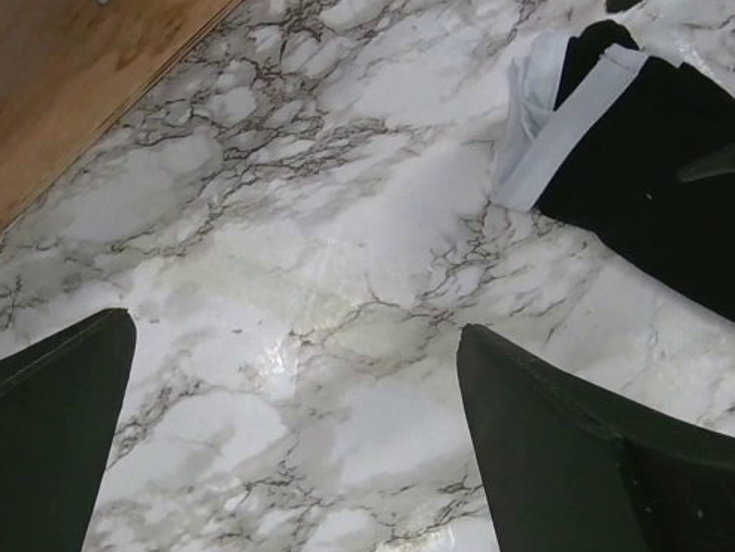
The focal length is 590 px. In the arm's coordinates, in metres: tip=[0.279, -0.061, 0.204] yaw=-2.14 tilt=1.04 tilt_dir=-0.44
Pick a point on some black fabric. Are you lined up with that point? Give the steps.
Black fabric: pixel (701, 236)
Going straight down, the gripper lands at: (366, 348)
Error right in the image ≈ 0.173 m
Error up in the image ≈ 0.055 m
Image right, in the arm's axes = (cos(yaw), sin(yaw)) = (cos(-2.14), sin(-2.14)) = (-0.539, -0.842)
Image up, in the arm's axes = (-sin(yaw), cos(yaw)) = (0.842, -0.539)
Move = error right * image right + error up * image up = 0.173 * (-0.539, -0.842) + 0.055 * (0.842, -0.539) = (-0.047, -0.175) m
Target = tip + move = (0.279, -0.061) + (-0.047, -0.175) = (0.232, -0.236) m
Length of the move = sqrt((-0.047)^2 + (-0.175)^2) = 0.181 m
Lined up (within 0.02 m)? 0.181 >= 0.02, so no
